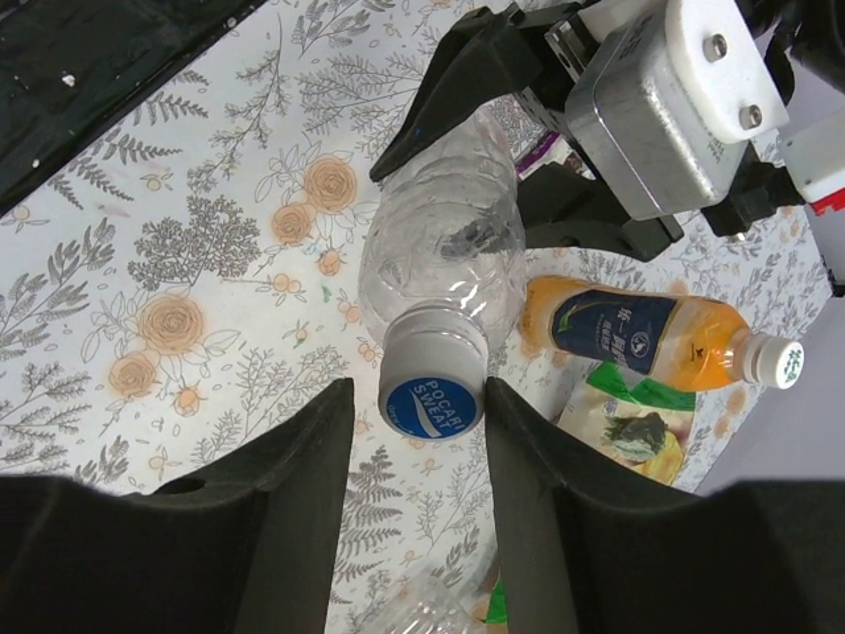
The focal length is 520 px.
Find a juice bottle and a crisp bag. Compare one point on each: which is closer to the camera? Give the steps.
Juice bottle: at (693, 344), depth: about 32.4 cm
Crisp bag: at (626, 415), depth: about 43.3 cm
Compare the depths: 32.4 < 43.3
Closer: juice bottle
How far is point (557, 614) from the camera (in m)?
0.068
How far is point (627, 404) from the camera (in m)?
0.431
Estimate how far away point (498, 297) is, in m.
0.167
